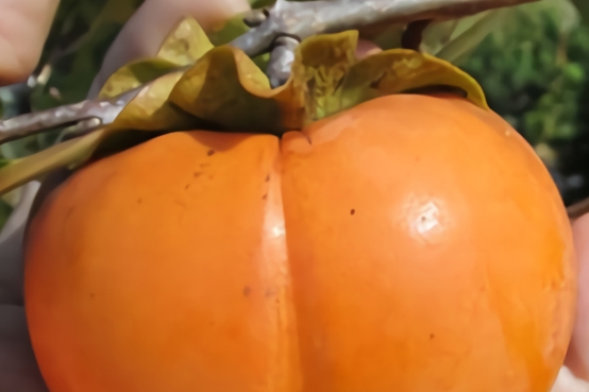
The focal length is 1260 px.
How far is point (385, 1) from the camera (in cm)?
20.9
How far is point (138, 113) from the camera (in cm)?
20.0
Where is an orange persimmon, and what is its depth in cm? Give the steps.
Location: (306, 307)
Edges: (30, 333), (574, 277)
Size in pixels = sqrt((574 - 30)**2 + (333 - 277)**2) = 547 px
Real size ~ 8.4 cm
Distance from the camera = focal length * real size / size in pixels = 1260 * 8.4 / 547 = 19.3 cm
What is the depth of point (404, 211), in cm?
18.9
